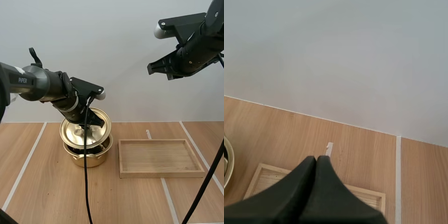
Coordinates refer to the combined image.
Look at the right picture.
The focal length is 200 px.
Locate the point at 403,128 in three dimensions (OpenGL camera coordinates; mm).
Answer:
(161, -39, -460)

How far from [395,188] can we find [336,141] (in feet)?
0.544

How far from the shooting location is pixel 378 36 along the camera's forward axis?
0.922 feet

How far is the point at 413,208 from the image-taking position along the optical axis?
39.7 centimetres

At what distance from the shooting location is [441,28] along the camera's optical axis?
0.253 m

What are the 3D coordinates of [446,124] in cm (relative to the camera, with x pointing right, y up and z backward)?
(24.1, -2.7, -41.8)

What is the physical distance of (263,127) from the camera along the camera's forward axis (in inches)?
18.22

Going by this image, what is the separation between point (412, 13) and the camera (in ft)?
0.804

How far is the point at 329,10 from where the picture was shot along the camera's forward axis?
0.865 ft

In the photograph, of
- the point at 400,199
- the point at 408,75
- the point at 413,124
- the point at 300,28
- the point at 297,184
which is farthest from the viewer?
the point at 413,124

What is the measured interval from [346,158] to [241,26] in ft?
1.075

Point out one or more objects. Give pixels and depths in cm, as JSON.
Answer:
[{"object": "pot", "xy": [227, 169], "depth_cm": 33.0}]

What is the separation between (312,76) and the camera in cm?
37.8

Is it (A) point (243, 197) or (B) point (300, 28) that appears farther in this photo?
(A) point (243, 197)

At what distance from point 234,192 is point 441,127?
45.4 centimetres

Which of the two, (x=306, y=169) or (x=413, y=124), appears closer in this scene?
(x=306, y=169)

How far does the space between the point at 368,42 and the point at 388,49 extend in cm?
3.4

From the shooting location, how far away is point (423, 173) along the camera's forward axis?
1.452 ft
